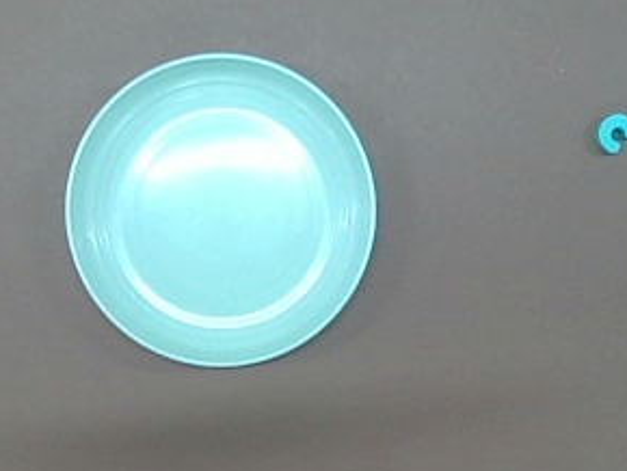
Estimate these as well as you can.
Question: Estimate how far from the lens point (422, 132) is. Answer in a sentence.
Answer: The distance from the camera to point (422, 132) is 57.2 cm.

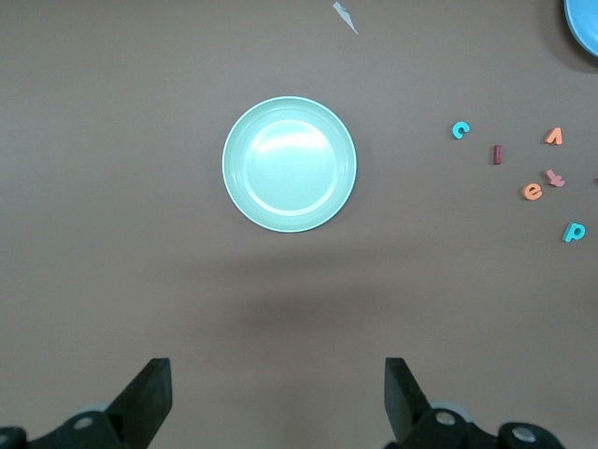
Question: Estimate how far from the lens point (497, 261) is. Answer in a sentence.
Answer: The distance from the camera to point (497, 261) is 57.9 cm.

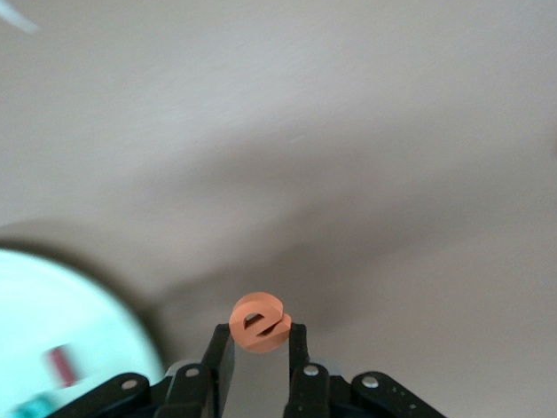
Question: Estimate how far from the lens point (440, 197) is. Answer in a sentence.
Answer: The distance from the camera to point (440, 197) is 22.4 cm.

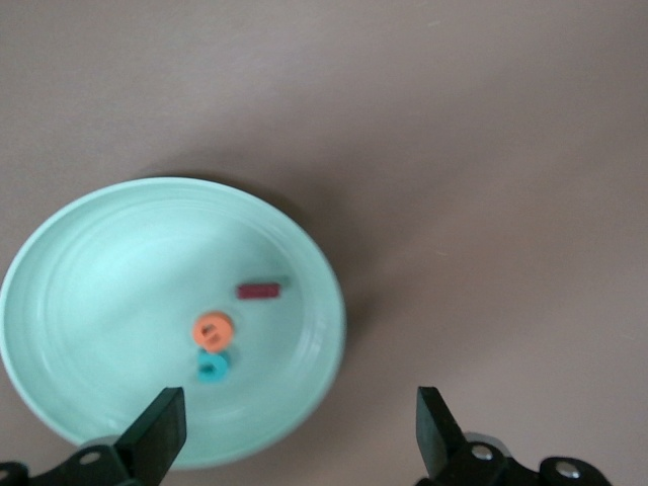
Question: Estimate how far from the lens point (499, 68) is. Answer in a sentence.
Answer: The distance from the camera to point (499, 68) is 24.3 cm.

